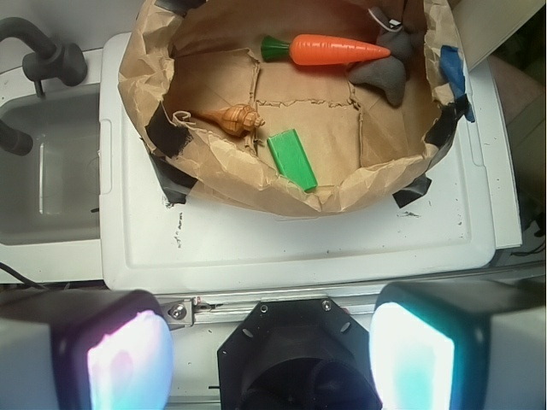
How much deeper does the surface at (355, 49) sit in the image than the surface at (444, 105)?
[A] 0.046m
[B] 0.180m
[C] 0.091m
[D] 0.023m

C

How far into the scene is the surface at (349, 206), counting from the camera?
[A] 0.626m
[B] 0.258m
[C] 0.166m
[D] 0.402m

C

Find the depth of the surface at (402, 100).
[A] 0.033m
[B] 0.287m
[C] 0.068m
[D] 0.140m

B

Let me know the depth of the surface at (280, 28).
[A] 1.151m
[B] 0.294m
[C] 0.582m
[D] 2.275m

B

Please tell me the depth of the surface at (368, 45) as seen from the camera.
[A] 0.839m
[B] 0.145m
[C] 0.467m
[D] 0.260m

D

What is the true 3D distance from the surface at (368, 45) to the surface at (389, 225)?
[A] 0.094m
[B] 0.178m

B

